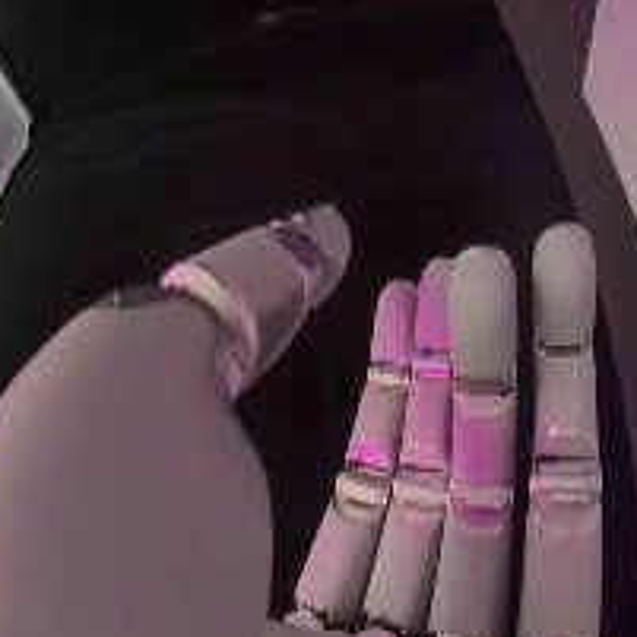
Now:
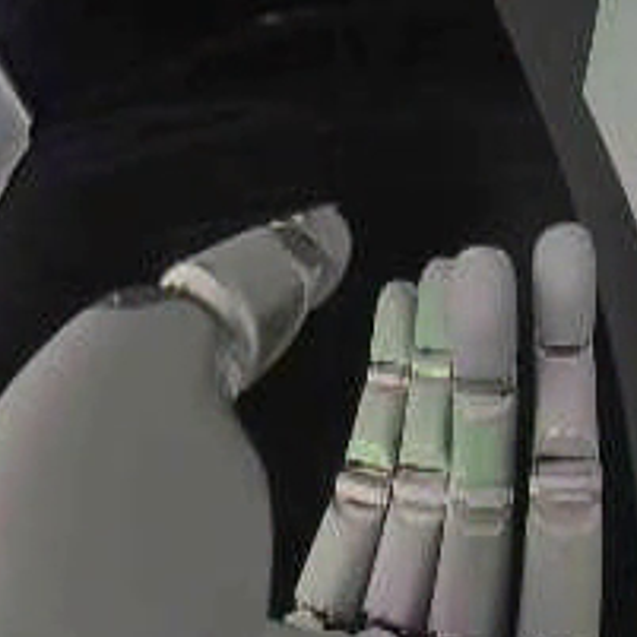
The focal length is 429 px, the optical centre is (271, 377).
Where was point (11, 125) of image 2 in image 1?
[10, 124]
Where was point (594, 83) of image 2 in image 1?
[593, 81]
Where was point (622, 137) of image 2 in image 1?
[621, 135]
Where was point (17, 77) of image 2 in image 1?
[17, 77]
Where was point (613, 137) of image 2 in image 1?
[612, 135]
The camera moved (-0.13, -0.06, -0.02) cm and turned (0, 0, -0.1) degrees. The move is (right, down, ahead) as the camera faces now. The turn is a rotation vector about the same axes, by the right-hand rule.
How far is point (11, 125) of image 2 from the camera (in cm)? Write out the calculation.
Match in image 1: (10, 124)
Lens distortion: too large to triangulate
Estimated depth ~ 141.5 cm
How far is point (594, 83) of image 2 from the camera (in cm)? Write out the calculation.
Match in image 1: (593, 81)
Lens distortion: too large to triangulate
Estimated depth ~ 27.7 cm
